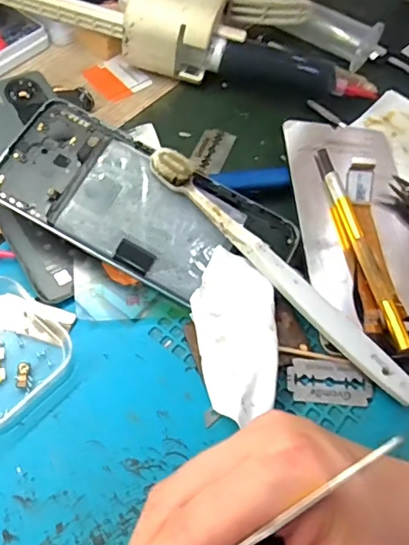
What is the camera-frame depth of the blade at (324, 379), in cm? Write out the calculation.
Opposite edges: (286, 379), (373, 386)
True size parallel to the image plane ≈ 4.4 cm
Size in the image = sqrt((373 - 286)^2 + (386 - 379)^2) = 87 px
Focal length ≈ 520 px
Distance = focal length * true size / size in the image = 520 * 4.4 / 87 = 26.3 cm
